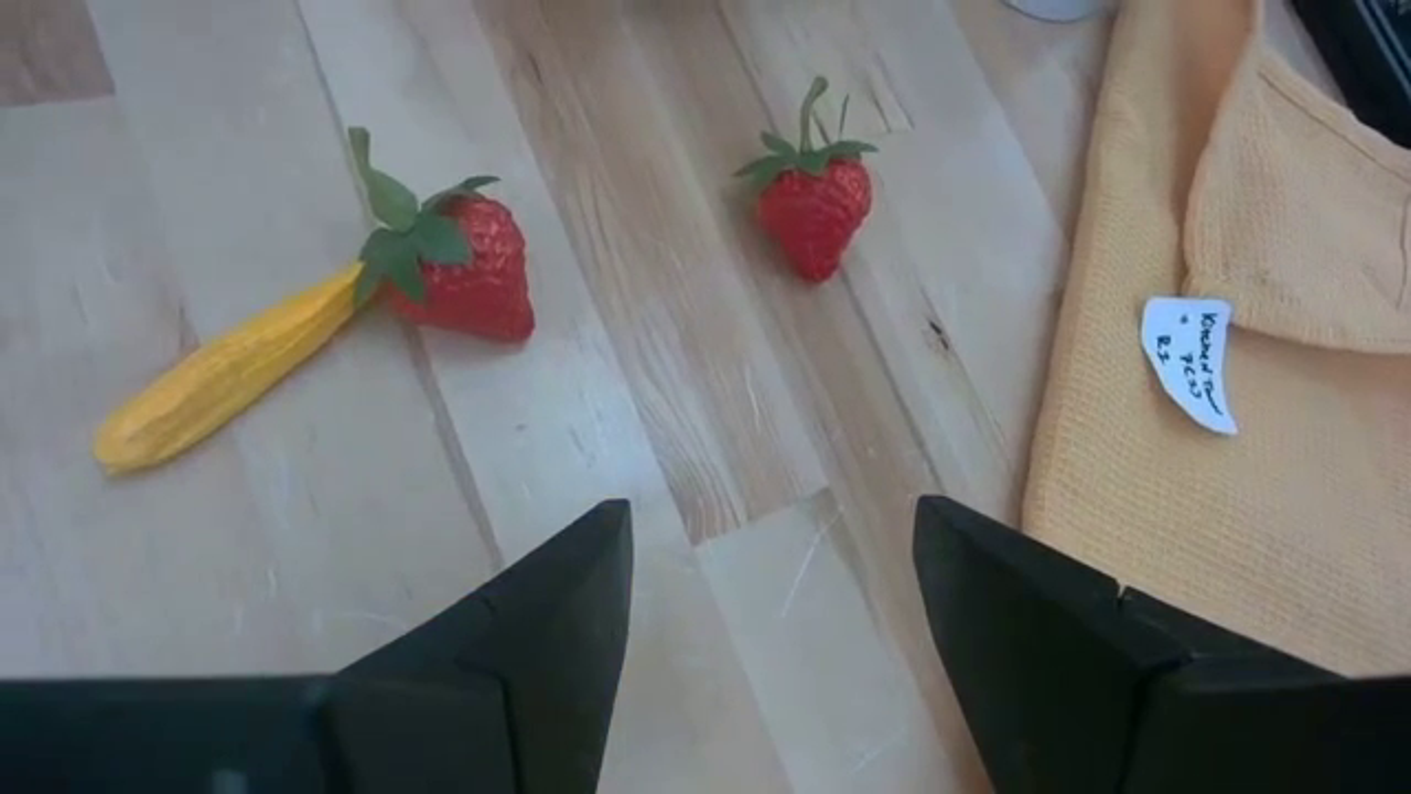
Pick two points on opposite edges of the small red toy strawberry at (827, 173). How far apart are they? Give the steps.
True size ≈ 3.7 cm
Edge pixels: (760, 223), (869, 144)
Size in pixels = √((869 − 760)² + (223 − 144)²) = 135 px
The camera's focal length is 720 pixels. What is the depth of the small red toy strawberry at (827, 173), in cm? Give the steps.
Depth = focal length × true size ÷ size in pixels = 720 × 3.7 ÷ 135 = 19.7 cm
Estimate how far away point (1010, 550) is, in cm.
8.5
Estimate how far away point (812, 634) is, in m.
0.18
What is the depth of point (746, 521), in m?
0.19
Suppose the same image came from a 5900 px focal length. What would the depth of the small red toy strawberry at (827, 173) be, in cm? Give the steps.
Depth = focal length × true size ÷ size in pixels = 5900 × 3.7 ÷ 135 = 161.7 cm
